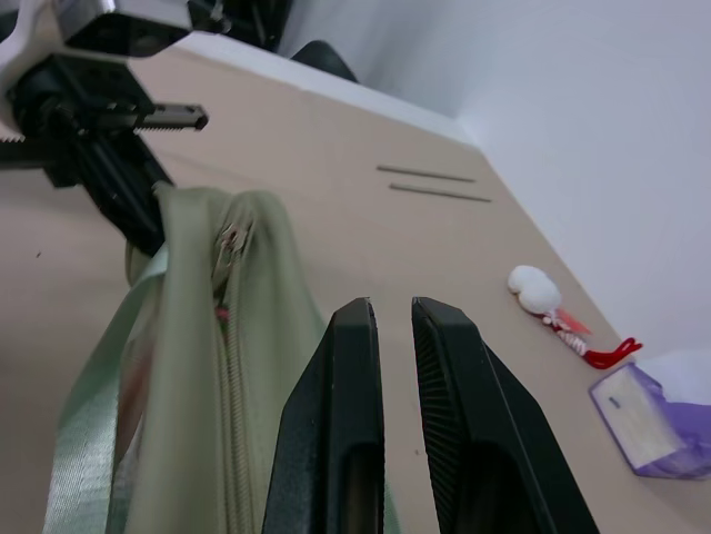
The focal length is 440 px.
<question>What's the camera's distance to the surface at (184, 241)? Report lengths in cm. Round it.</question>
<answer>15cm</answer>
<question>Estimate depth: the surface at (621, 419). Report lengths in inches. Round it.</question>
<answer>17in</answer>
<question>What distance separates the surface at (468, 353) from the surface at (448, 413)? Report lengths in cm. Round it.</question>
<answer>1cm</answer>
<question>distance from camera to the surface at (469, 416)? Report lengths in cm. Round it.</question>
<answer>6cm</answer>
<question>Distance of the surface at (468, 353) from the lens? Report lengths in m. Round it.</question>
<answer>0.07m</answer>
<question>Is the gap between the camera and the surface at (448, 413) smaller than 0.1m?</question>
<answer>yes</answer>
